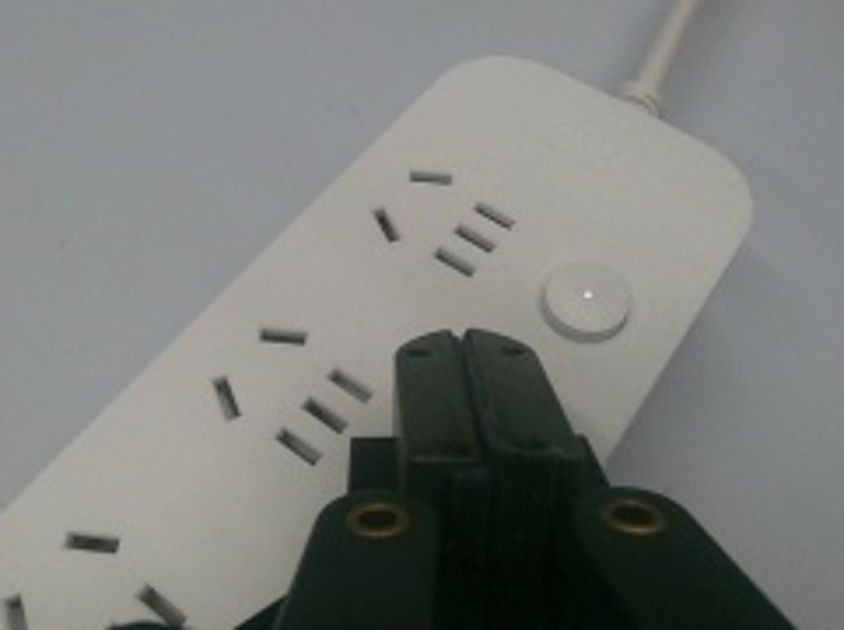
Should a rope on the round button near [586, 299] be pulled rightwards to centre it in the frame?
no
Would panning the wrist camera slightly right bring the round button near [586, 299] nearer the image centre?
yes
